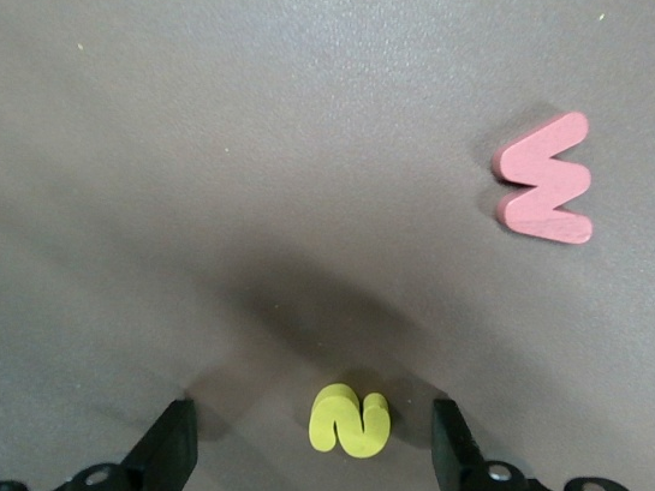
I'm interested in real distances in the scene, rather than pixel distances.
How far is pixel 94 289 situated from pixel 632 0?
171 millimetres

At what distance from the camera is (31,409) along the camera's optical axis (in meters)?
0.16

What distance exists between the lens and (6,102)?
0.13 meters

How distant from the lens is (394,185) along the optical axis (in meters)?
0.13

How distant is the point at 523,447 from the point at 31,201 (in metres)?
0.17

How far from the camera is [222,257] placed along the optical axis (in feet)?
0.46

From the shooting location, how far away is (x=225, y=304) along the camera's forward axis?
0.14 metres

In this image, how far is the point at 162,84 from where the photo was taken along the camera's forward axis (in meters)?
0.13

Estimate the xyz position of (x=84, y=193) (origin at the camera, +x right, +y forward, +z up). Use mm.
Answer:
(-70, 137, 15)

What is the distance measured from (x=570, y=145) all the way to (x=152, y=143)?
0.372 feet

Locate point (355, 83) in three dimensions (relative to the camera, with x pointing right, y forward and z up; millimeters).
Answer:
(8, 125, 44)

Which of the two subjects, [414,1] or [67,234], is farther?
[67,234]

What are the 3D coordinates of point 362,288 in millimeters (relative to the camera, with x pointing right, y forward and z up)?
(10, 139, -13)

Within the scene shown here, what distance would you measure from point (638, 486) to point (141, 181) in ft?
0.61

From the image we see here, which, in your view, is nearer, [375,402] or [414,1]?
[414,1]

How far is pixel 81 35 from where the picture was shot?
0.13m

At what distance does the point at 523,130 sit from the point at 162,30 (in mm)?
101

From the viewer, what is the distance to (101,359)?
0.15 metres

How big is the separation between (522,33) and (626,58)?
29 millimetres

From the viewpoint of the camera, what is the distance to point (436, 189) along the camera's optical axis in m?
0.13
